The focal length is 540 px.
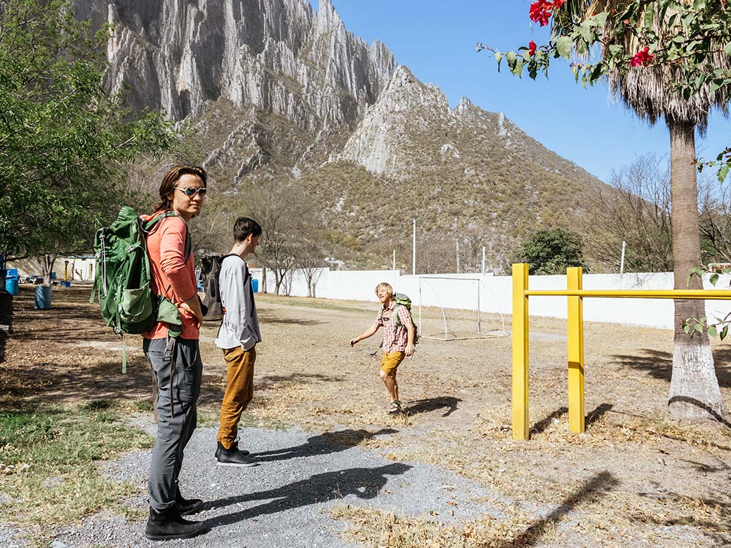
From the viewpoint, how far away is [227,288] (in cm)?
420

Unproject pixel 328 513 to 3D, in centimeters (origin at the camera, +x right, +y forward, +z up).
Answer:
(-23, 336, -151)

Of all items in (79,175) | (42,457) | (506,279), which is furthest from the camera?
(506,279)

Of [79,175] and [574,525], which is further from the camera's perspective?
[79,175]

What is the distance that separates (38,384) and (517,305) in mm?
6060

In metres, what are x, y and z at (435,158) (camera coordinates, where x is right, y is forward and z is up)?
(8.53, 65.87, 14.24)

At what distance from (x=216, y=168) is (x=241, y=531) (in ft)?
261

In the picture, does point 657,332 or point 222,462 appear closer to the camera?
point 222,462

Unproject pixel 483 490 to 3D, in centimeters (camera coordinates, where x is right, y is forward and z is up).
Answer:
(84, 384, -155)

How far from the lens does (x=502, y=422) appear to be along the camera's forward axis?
589 centimetres

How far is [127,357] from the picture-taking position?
31.8 feet

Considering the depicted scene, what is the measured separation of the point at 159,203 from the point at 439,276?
16.6m

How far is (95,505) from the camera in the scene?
331cm

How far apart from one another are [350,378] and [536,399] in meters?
2.87

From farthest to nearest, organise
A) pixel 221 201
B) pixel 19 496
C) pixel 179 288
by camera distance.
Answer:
pixel 221 201, pixel 19 496, pixel 179 288

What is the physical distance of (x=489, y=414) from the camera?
6291 mm

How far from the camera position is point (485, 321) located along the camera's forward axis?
2174 cm

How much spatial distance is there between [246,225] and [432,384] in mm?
5034

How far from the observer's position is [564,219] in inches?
1948

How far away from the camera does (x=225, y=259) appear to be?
4.28 meters

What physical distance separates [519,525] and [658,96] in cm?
570

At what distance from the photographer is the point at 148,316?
2.84 metres

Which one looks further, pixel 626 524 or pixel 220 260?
pixel 220 260
